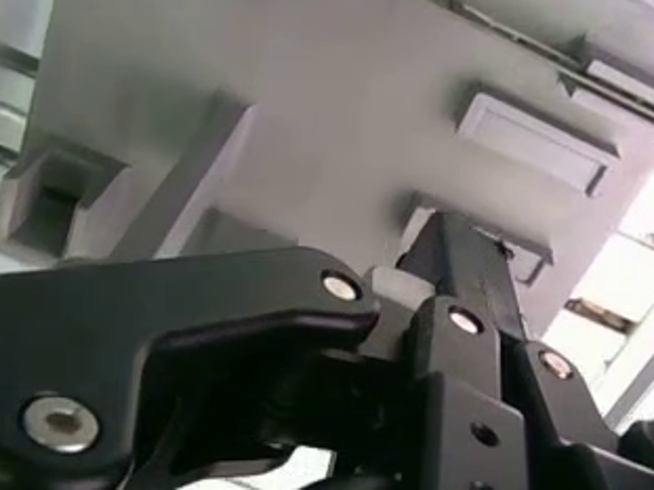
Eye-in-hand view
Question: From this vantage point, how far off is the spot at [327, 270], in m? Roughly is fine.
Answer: ~0.12 m

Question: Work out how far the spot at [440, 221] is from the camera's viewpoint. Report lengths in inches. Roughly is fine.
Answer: ~7 in

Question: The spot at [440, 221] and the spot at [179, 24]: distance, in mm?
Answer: ~168 mm

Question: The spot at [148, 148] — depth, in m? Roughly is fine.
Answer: ~0.32 m

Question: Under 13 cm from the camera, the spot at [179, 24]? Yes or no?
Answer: no

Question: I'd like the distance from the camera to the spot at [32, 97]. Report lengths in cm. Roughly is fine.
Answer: ~32 cm

